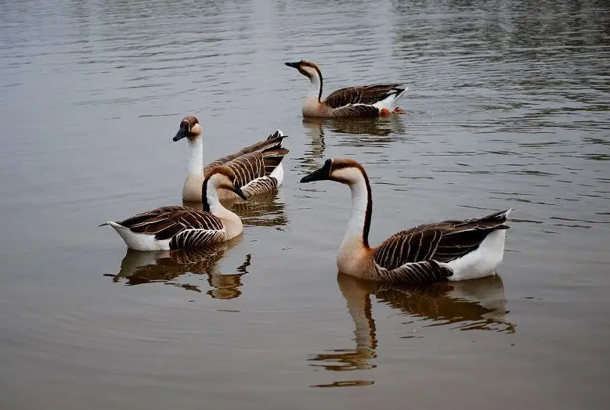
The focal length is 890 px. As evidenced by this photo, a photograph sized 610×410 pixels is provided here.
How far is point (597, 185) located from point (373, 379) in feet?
21.3

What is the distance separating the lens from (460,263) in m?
9.41

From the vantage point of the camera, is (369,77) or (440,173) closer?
(440,173)

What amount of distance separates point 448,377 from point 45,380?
3419 mm

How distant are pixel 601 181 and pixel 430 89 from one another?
899cm

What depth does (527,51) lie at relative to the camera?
2534 centimetres

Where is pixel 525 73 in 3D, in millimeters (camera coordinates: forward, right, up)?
(22250, 5541, 3311)

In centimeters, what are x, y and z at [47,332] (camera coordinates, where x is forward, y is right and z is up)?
(870, -253, -126)

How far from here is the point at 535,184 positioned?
12992 mm

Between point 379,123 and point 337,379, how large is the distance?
40.4 ft

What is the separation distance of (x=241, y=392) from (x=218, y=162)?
25.2 ft

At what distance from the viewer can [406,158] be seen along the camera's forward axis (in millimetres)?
15289

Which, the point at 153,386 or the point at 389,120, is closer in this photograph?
the point at 153,386

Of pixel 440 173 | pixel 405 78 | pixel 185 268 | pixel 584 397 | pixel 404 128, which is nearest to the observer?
pixel 584 397

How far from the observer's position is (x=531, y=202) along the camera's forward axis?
39.9 feet

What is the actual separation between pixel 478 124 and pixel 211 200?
7.11m

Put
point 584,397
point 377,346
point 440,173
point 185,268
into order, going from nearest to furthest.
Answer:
point 584,397, point 377,346, point 185,268, point 440,173

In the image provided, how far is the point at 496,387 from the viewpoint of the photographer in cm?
705

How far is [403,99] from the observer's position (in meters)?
20.9

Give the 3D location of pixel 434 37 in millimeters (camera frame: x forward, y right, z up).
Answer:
(29266, 4290, 5544)

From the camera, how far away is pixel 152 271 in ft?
35.1

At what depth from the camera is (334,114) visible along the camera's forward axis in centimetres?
2020

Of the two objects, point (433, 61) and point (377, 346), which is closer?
point (377, 346)
